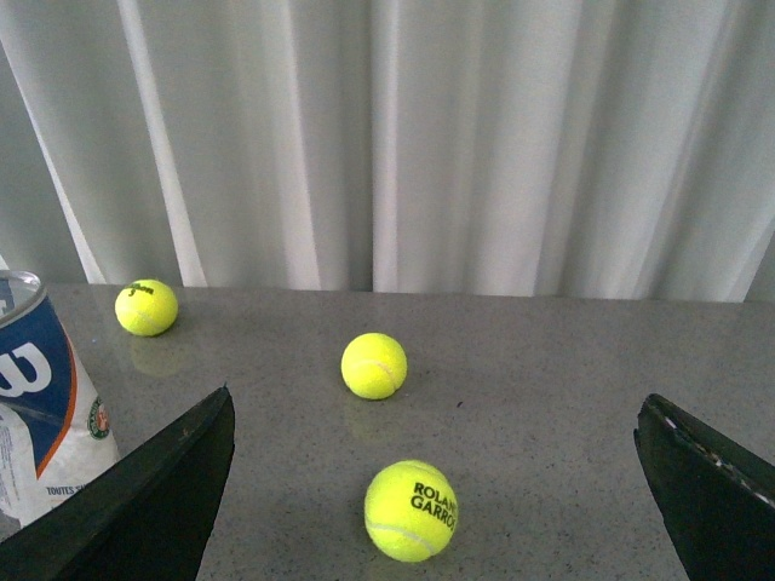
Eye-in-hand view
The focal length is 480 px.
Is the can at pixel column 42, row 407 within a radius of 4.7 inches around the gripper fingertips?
no

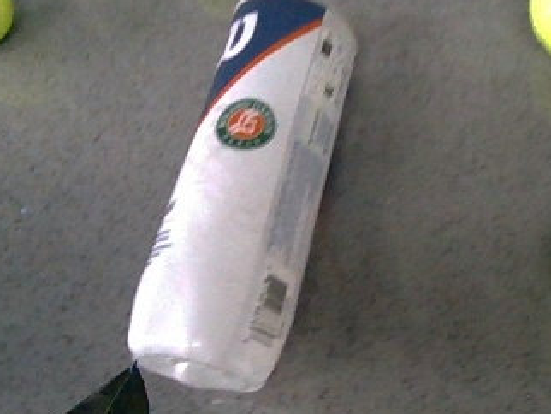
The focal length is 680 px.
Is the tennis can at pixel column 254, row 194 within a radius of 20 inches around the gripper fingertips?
yes

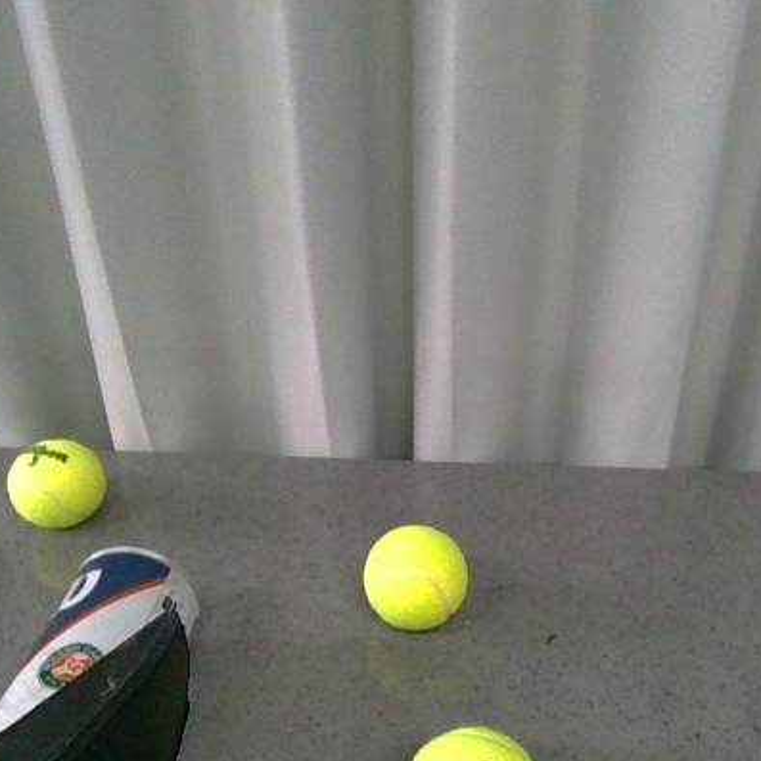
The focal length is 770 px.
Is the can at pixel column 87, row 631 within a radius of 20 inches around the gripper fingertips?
yes

